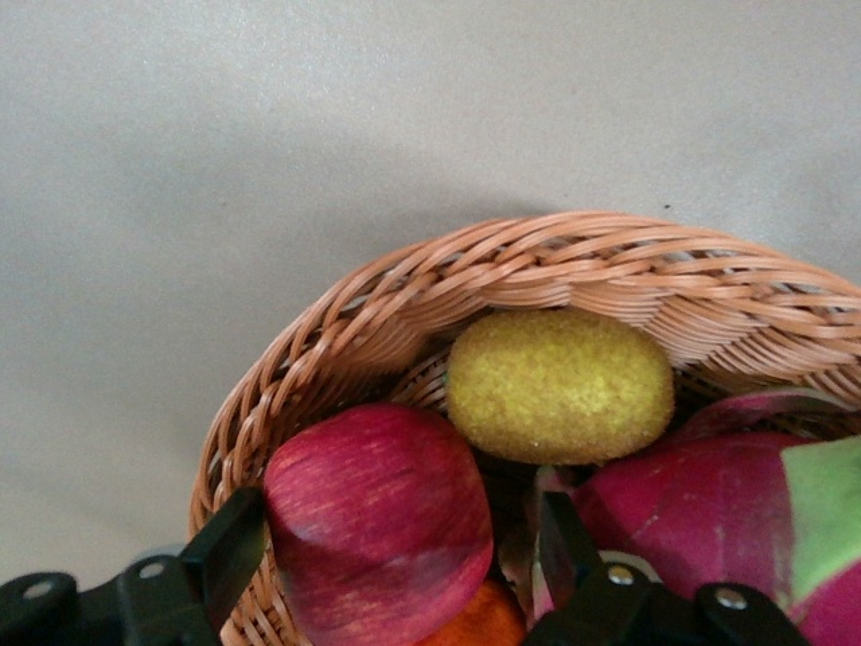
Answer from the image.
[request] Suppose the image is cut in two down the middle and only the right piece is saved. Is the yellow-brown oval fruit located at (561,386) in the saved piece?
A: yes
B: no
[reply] A: yes
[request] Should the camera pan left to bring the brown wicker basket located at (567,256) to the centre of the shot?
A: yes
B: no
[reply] B: no
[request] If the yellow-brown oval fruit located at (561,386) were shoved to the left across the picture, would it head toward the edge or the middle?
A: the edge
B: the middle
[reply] B: the middle
